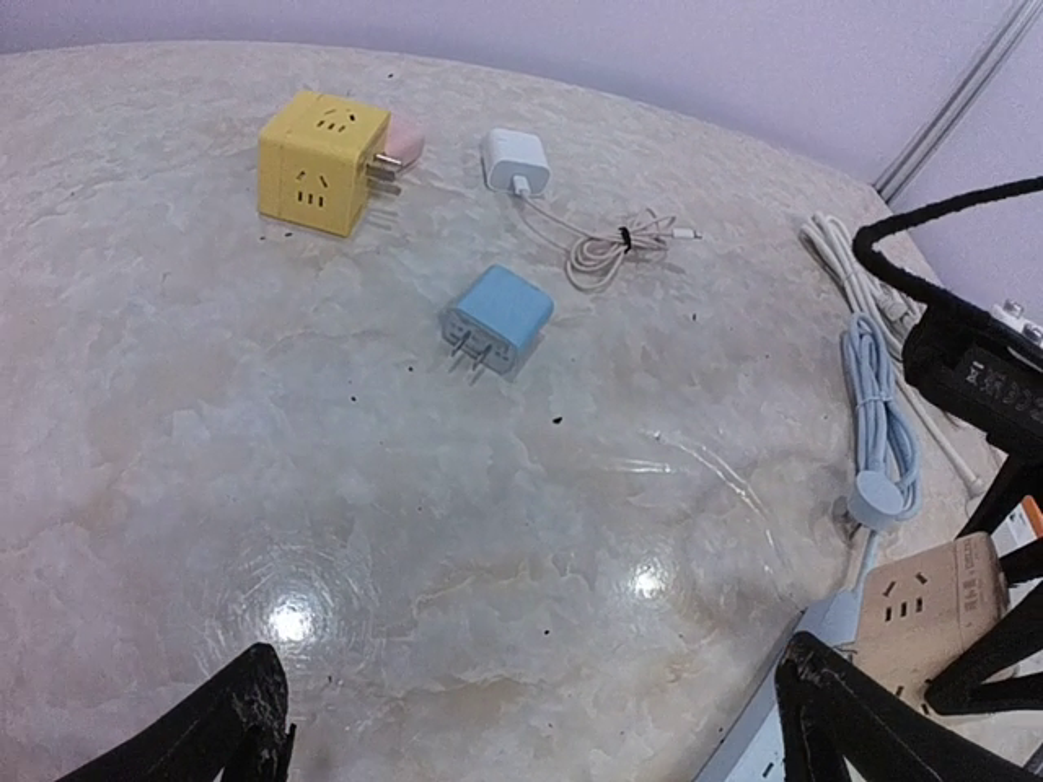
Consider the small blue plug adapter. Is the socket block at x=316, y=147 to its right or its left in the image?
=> left
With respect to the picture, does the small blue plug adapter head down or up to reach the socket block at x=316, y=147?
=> up
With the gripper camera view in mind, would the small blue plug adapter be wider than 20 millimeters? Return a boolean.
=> true
